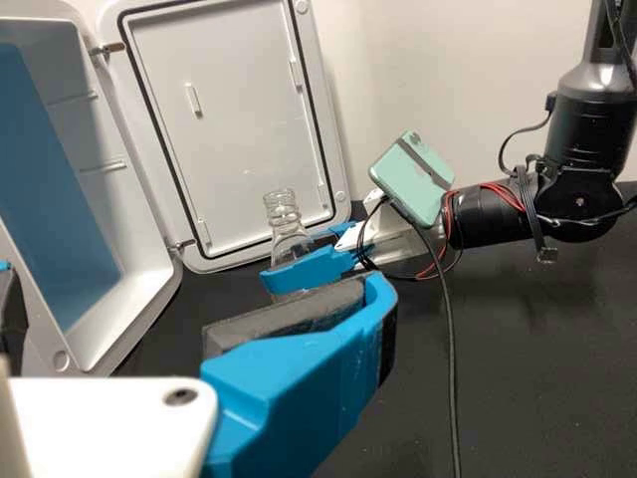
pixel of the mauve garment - not in frame
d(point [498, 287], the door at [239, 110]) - 39 centimeters
